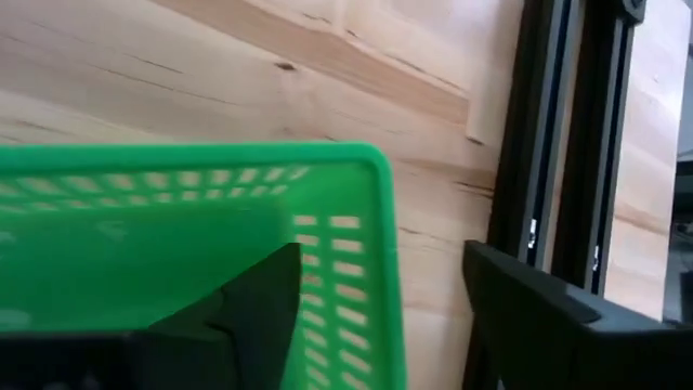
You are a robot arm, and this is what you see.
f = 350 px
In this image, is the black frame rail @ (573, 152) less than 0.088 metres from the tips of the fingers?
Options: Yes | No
No
